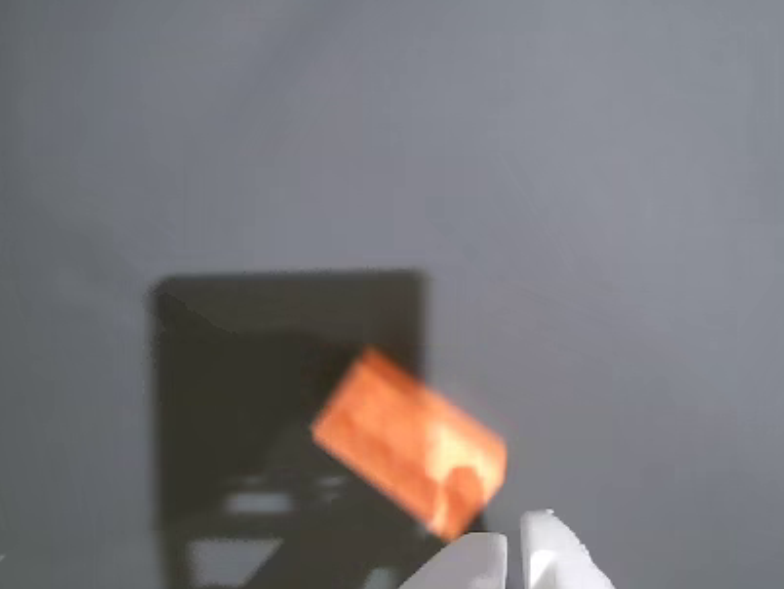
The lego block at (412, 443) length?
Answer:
Approx. 3.7 cm
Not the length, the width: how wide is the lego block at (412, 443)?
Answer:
Approx. 2.2 cm
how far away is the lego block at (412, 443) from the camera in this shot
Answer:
Approx. 13.1 cm
